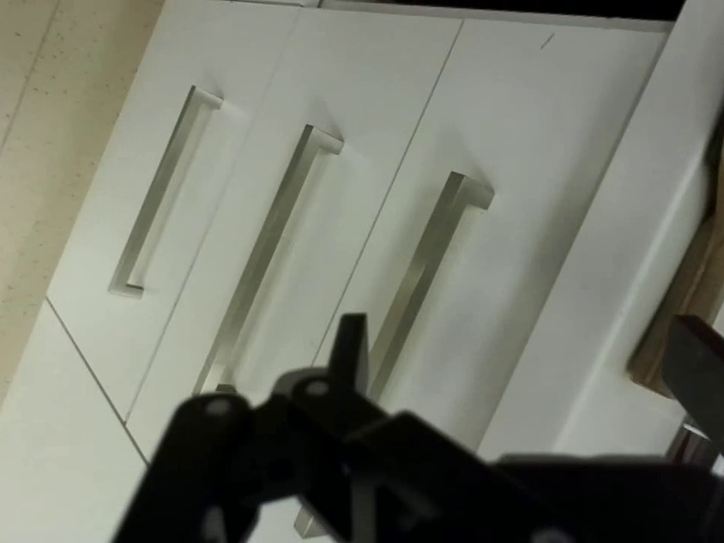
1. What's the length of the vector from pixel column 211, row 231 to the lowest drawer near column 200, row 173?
I'd say 9.7cm.
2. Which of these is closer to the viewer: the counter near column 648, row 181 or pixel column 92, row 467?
The counter near column 648, row 181 is closer to the camera.
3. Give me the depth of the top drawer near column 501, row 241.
33.4cm from the camera.
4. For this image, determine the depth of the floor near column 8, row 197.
It's 107.8cm away.
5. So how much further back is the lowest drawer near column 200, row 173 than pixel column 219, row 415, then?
The gap is 57.4cm.
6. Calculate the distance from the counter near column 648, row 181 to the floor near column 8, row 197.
I get 113.7cm.
